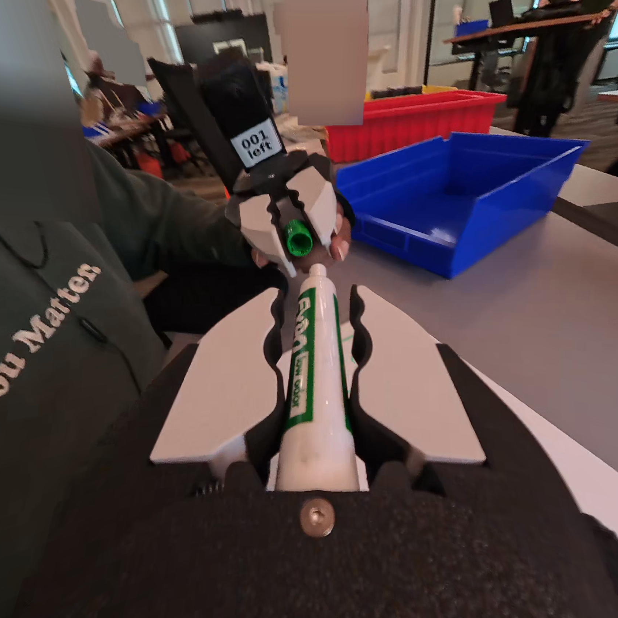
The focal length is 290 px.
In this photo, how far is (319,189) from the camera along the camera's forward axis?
0.20 meters

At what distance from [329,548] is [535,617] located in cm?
2.8

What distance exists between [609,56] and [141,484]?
7.31 meters

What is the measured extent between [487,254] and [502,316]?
0.412 feet

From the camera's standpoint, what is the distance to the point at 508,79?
4.80 m

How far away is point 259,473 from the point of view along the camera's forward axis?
205mm

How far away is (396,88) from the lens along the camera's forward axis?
2.903 ft

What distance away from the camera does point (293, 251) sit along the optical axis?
0.596 ft

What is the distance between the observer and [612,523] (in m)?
0.16

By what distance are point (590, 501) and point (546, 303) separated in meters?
0.20

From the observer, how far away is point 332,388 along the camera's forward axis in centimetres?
7.8

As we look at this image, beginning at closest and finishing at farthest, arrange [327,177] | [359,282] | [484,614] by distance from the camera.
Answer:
[484,614], [327,177], [359,282]

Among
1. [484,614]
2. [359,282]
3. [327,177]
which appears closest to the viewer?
[484,614]

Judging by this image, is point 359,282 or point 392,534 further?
point 359,282

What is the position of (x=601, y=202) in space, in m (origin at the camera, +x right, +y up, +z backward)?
(0.483, 0.177, -0.472)

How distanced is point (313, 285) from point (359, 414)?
0.06 m

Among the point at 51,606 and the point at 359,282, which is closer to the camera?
the point at 51,606

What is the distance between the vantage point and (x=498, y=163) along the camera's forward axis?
19.28 inches

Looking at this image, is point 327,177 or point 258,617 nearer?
point 258,617

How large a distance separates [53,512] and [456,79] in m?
6.71

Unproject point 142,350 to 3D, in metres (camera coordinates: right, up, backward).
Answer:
(-0.153, -0.038, -0.276)

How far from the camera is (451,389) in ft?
0.25

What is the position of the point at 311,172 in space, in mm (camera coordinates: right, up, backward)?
(2, 107, -230)
